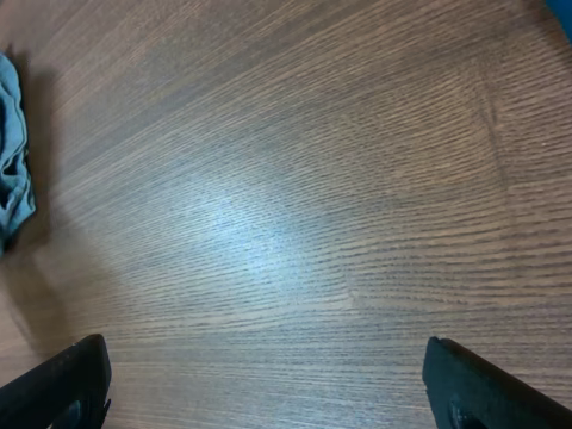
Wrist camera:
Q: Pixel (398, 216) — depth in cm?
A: 18.2
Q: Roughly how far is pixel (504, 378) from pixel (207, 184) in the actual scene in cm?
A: 20.4
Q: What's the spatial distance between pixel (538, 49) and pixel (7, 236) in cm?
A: 47.0
